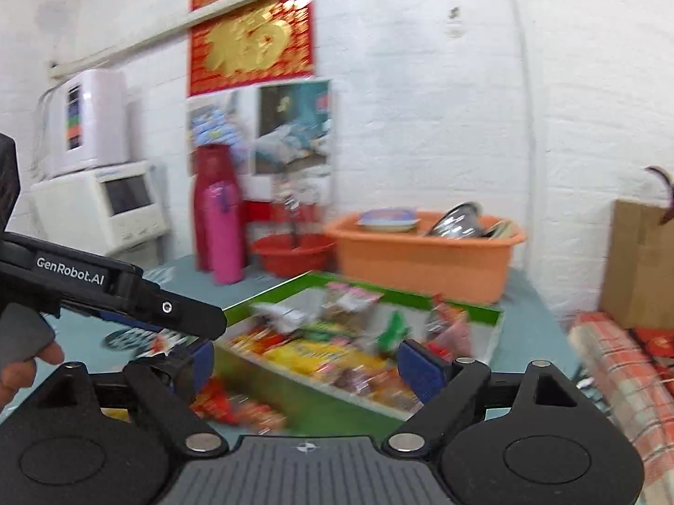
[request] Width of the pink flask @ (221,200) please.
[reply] Approximately 0.066 meters.
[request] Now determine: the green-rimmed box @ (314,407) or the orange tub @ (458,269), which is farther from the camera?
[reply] The orange tub.
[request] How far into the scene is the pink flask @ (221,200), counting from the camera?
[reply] Approximately 0.627 meters.
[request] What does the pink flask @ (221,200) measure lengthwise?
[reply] Approximately 0.199 meters.
